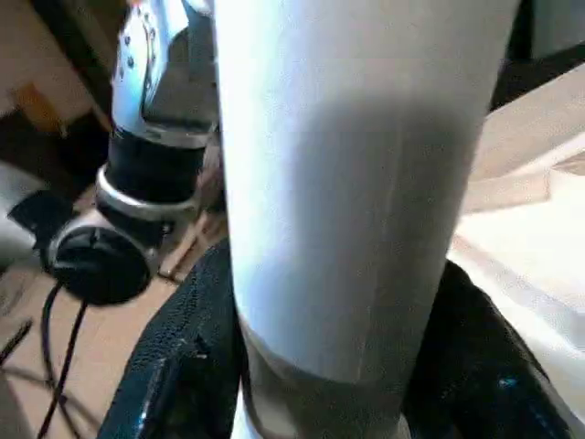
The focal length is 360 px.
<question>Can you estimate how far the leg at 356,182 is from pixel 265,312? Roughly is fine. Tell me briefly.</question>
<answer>About 3 centimetres apart.</answer>
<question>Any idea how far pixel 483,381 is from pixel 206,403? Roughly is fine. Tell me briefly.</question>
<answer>Estimated: 5 centimetres.</answer>
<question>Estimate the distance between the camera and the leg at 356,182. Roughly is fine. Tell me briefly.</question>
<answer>5 centimetres.</answer>
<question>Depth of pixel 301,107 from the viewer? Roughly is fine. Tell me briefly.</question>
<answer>Around 4 centimetres.</answer>
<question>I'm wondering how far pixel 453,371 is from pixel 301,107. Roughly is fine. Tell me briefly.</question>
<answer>Around 5 centimetres.</answer>
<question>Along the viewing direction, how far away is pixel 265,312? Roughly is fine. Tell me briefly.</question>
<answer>Estimated at 6 centimetres.</answer>
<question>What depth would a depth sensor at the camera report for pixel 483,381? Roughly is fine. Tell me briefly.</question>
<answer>Close to 6 centimetres.</answer>
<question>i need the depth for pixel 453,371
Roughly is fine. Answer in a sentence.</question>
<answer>It's roughly 6 centimetres from the lens.</answer>
